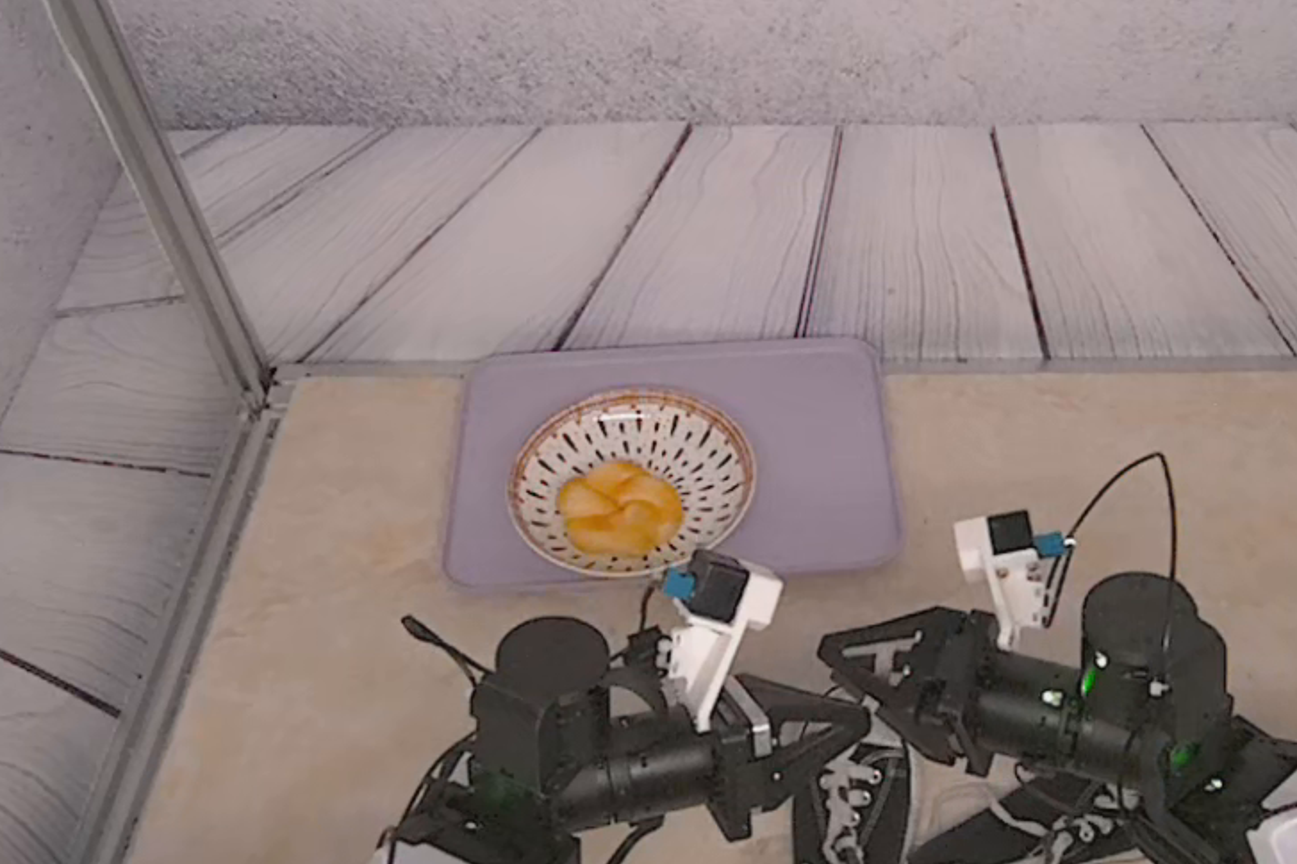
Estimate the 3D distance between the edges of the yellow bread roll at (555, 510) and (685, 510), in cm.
10.5
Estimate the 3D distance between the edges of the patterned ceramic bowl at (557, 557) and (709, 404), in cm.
18.7
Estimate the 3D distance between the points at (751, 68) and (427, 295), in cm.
37.7
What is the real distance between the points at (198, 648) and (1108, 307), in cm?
82.3
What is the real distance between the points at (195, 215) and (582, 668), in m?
0.686
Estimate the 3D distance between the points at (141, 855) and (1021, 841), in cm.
61.6
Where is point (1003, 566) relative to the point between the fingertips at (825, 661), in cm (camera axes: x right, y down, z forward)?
10.4, -5.6, -0.8
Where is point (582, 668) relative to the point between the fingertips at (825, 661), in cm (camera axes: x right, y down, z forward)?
-12.1, -1.5, -12.6
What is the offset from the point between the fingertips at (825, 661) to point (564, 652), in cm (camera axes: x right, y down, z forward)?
-13.1, -2.2, -11.8
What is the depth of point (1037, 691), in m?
0.722
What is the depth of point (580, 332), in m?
1.248
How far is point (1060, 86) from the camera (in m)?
1.049
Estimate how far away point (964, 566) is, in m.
0.789
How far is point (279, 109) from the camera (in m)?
1.069
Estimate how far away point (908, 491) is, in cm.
114.4
